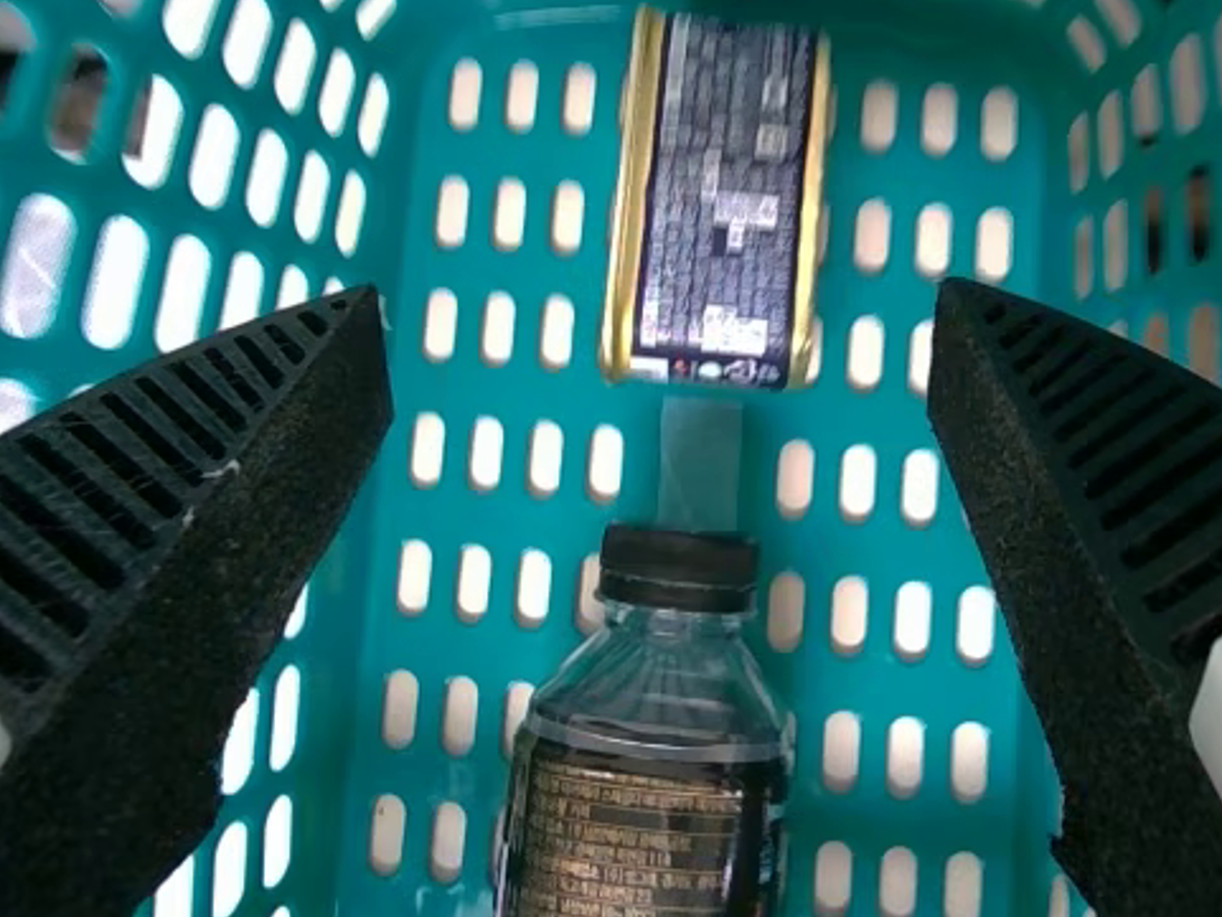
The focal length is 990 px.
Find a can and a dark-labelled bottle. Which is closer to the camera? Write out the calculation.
Can: pixel (722, 204), depth ≈ 24.5 cm
Dark-labelled bottle: pixel (641, 798), depth ≈ 21.2 cm
Comparison: 21.2 < 24.5
Closer to the camera: dark-labelled bottle
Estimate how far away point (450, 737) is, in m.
0.286
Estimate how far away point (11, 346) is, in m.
0.173
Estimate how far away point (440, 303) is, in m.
0.299
